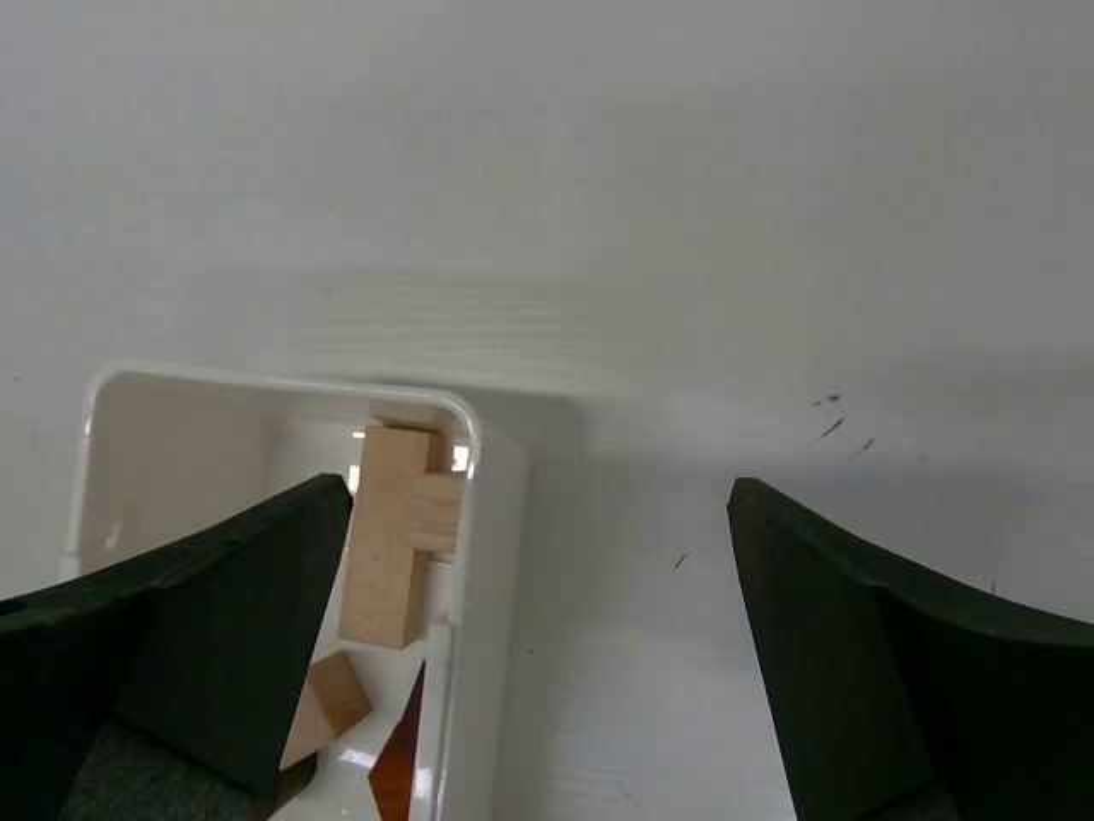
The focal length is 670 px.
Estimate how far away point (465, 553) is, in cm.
19.7
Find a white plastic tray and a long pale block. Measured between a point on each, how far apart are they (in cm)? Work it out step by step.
White plastic tray: pixel (183, 445), depth ≈ 26.1 cm
Long pale block: pixel (385, 568), depth ≈ 27.8 cm
Difference in the image plane ≈ 9.1 cm
Depth difference = 27.8 - 26.1 = 1.7 cm
Straight-line distance = √(difference in the image plane² + depth difference²) = √(9.1² + 1.7²) = 9.3 cm
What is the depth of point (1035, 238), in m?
0.255
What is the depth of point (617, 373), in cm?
28.5
